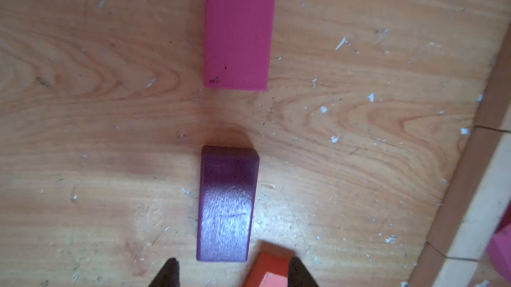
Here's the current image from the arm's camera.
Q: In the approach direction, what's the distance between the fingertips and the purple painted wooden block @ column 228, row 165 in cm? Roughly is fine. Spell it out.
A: Three centimetres.
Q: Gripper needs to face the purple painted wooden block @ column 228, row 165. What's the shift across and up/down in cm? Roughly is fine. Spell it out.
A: Zero centimetres to the left, three centimetres up.
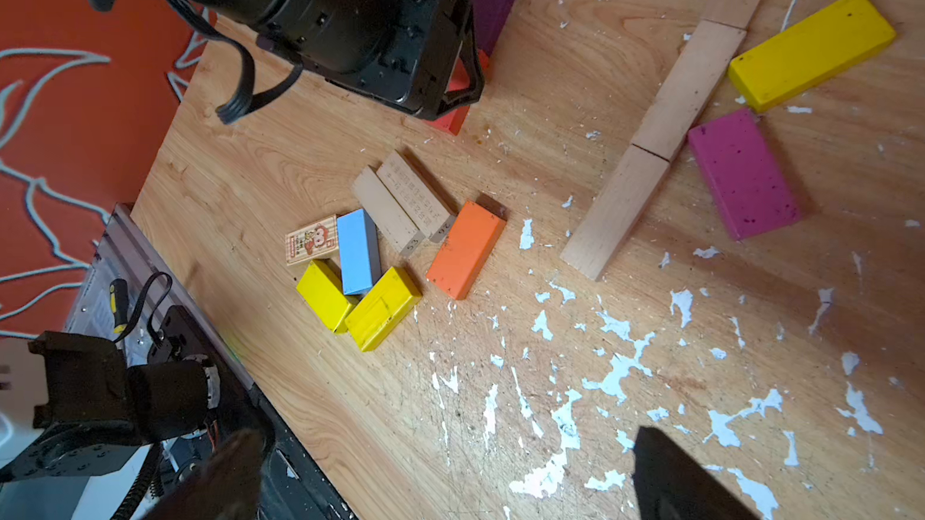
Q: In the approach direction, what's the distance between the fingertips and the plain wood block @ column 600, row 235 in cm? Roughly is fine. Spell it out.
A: Fifteen centimetres.
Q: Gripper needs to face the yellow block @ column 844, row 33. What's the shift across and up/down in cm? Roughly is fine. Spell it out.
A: Twenty centimetres to the right, eight centimetres up.
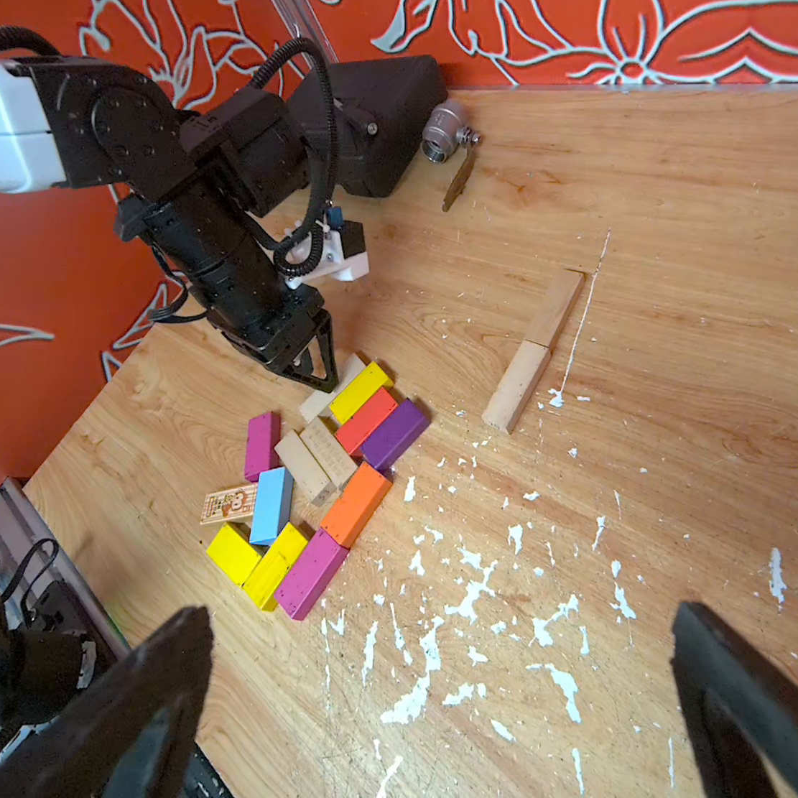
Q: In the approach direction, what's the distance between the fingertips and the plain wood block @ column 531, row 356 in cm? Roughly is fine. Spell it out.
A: Thirty-one centimetres.
